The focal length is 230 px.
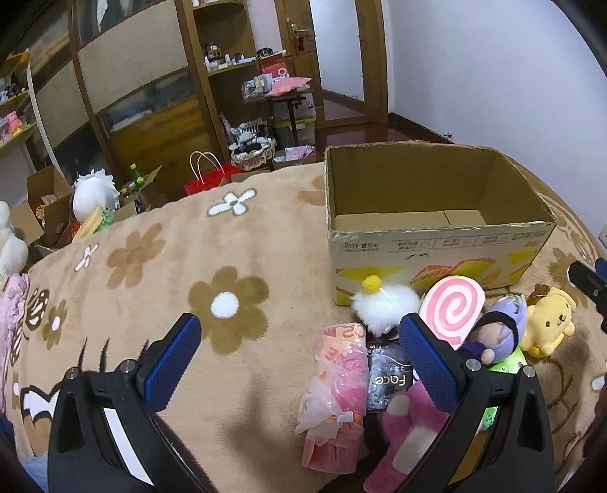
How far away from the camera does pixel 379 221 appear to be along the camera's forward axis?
12.18 inches

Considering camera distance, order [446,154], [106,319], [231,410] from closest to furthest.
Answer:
1. [231,410]
2. [446,154]
3. [106,319]

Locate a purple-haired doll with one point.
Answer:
(501, 330)

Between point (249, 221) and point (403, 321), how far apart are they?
30.2cm

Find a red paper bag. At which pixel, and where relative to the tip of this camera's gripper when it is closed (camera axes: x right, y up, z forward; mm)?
[209,178], offset (-364, 309, 725)

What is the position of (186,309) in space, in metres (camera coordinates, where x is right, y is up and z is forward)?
(-0.144, -0.079, 0.265)

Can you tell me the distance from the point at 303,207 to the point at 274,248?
9.0 centimetres

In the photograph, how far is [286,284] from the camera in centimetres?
27.1

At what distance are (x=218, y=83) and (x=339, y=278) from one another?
147.7cm

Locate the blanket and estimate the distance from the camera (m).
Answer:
(190, 288), 0.286 m

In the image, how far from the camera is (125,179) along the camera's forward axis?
45.49 inches

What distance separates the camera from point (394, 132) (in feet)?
5.900

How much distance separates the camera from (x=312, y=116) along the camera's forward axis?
4.682ft

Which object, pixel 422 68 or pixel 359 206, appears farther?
pixel 422 68

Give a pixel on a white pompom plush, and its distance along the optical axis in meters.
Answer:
(387,305), 0.179 meters

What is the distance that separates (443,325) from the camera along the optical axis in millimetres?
158

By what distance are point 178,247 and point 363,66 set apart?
2.124 m

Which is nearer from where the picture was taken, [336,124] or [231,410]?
[231,410]

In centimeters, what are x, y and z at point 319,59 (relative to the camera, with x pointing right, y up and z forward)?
(16.0, 159.3, 150.9)

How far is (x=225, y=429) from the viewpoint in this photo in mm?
164

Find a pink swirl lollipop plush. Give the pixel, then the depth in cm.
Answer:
[452, 307], 16.4 cm

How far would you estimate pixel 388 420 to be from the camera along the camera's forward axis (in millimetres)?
130

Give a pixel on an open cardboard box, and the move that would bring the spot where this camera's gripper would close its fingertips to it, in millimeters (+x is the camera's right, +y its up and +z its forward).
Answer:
(436, 231), offset (97, 46, 17)
